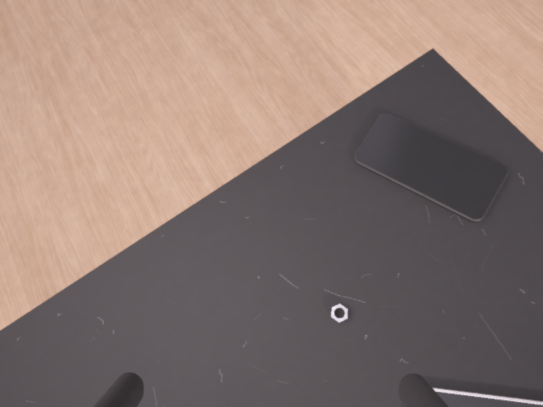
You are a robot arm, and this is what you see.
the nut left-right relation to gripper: right
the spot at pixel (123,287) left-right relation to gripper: left
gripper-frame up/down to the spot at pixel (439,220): 48 millimeters up
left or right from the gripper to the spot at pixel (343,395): right
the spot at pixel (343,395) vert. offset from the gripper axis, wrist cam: 121 millimeters down
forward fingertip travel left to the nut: 247 millimeters
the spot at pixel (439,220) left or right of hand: right
